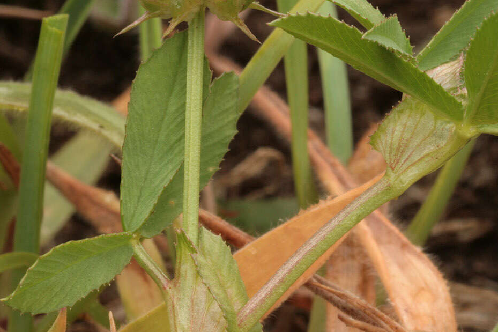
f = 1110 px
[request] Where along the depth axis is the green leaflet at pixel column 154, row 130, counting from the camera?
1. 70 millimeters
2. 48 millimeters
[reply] 1
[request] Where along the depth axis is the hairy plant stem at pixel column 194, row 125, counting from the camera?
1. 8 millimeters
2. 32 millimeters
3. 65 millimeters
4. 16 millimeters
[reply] 3
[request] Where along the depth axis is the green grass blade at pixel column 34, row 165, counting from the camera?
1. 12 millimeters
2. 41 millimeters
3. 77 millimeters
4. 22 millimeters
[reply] 3
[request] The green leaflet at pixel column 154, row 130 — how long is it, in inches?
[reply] 0.5 inches
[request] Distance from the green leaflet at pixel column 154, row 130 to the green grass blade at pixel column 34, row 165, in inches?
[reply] 0.5 inches
